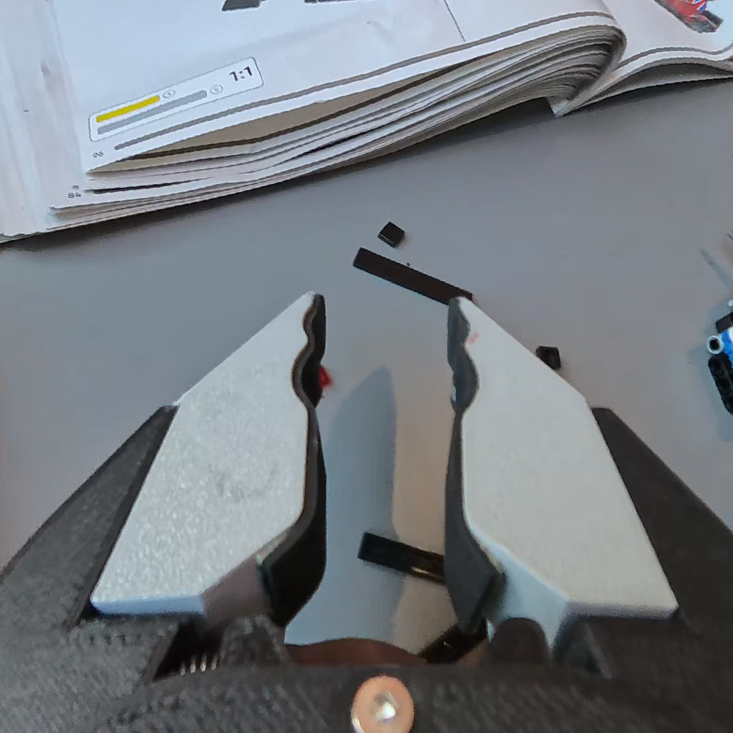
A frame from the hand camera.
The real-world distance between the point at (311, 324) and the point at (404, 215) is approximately 11.1 centimeters.
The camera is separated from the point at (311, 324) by 12.0 centimeters.
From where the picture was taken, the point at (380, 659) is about 15.8 centimeters away.
